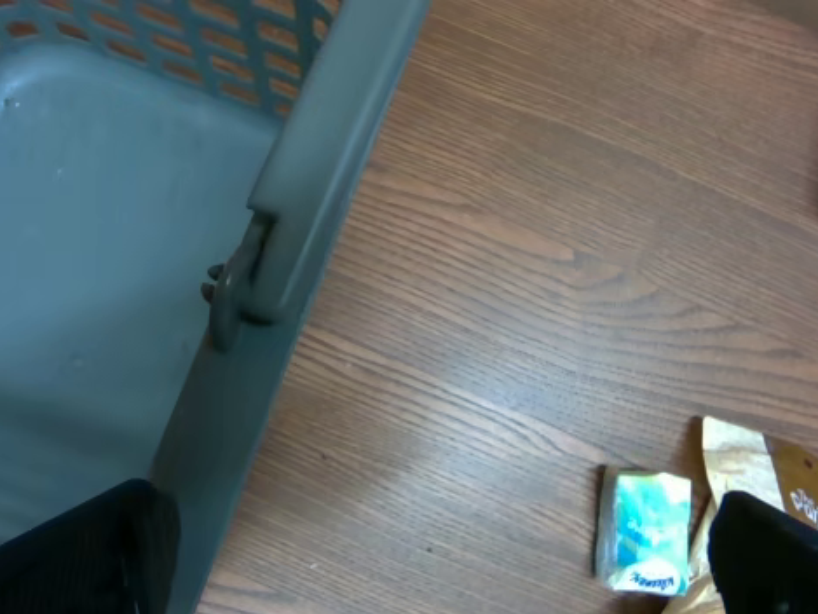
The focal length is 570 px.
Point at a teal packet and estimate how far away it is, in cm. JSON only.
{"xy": [647, 498], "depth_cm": 35.5}
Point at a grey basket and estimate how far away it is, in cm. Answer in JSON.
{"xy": [93, 121], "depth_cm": 34.8}
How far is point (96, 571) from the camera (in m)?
0.078
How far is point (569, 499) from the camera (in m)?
0.381
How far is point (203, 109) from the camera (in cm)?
35.6
